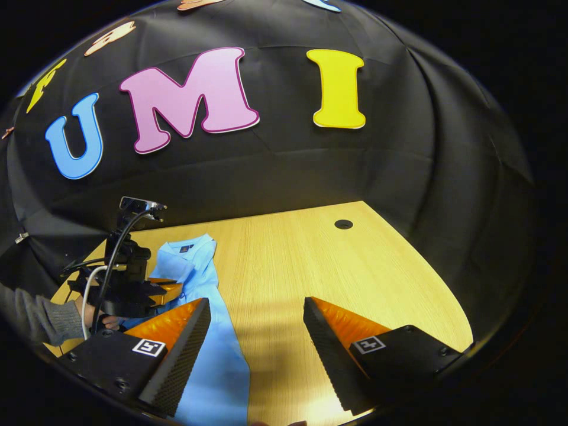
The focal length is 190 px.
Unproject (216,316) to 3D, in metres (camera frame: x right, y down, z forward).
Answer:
(-0.102, 0.190, 0.249)

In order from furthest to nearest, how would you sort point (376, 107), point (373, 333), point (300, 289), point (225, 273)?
point (376, 107), point (225, 273), point (300, 289), point (373, 333)

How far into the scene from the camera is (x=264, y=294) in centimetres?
29.9

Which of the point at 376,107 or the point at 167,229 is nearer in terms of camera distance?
the point at 376,107

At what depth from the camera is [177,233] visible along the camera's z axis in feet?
1.855

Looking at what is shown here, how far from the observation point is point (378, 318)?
8.67 inches

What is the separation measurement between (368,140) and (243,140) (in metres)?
0.375

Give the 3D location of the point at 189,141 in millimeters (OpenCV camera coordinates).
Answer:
(-248, -225, 434)

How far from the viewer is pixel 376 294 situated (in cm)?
26.4

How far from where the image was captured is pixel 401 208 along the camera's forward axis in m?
0.665

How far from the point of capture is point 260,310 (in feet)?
0.878

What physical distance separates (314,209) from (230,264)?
33.5 cm

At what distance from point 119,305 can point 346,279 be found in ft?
1.163

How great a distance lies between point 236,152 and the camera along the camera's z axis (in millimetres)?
485

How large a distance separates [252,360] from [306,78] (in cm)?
66.7

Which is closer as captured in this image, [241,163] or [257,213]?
[241,163]

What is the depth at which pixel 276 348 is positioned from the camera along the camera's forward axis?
0.199m

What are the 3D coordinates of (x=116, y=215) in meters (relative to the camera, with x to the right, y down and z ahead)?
(-0.608, 0.006, 0.498)

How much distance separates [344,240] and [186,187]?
18.61 inches

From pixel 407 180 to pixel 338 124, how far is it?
361 mm

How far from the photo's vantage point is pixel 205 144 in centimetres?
45.2

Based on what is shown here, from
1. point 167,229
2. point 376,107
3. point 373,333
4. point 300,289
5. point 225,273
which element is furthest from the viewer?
point 167,229

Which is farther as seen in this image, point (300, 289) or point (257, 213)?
point (257, 213)
